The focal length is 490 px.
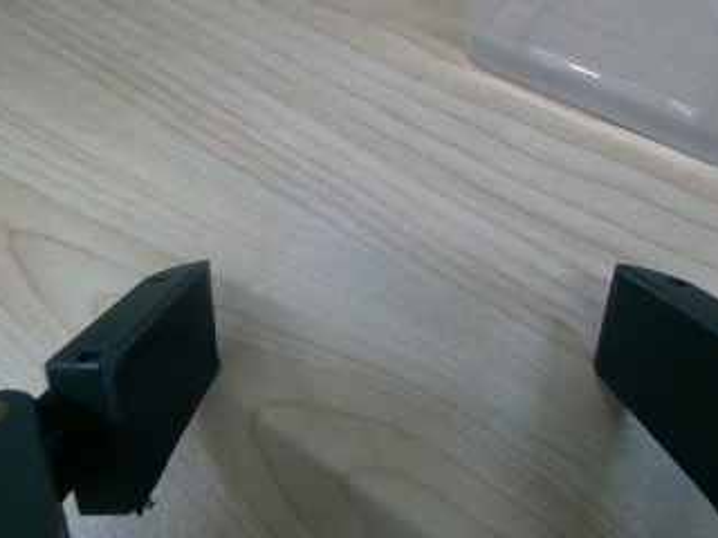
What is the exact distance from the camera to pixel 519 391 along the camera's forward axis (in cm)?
10.6

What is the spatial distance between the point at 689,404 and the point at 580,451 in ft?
0.113

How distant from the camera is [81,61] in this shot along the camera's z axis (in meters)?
0.153

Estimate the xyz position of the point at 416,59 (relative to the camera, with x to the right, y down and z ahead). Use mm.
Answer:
(18, -65, 151)

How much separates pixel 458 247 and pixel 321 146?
48mm

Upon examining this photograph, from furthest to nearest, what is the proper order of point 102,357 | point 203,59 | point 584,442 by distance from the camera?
point 203,59 > point 584,442 > point 102,357

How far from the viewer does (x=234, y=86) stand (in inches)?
5.81

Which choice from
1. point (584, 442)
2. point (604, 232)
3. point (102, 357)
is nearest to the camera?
point (102, 357)

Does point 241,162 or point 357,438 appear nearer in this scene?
point 357,438

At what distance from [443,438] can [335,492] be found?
25 mm

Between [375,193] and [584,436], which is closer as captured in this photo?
[584,436]

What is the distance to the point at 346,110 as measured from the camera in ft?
0.467

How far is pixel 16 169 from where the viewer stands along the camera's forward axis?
0.441 ft

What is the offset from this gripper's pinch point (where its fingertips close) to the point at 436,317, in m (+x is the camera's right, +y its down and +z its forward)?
(0.009, 0.005, 0.002)

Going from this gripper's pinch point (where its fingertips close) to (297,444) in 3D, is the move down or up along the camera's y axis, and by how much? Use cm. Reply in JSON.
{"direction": "down", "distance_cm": 3.0}

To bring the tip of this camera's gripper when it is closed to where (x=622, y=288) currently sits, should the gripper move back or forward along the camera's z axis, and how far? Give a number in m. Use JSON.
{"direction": "back", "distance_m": 0.027}

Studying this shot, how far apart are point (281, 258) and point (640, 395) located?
0.081 m

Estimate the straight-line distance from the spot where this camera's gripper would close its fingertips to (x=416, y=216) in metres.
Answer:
0.025

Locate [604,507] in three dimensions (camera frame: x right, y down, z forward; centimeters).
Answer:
(4.9, 4.7, 9.6)

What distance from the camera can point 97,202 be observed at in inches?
5.09

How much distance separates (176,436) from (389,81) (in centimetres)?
11.6

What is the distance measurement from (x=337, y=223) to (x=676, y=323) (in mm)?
77

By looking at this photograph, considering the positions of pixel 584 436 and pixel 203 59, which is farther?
pixel 203 59

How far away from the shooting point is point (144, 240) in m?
0.124

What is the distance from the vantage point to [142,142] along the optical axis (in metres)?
0.138

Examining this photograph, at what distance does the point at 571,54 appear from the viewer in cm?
14.9

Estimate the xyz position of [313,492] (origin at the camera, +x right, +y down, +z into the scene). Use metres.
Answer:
(-0.009, 0.045, 0.098)
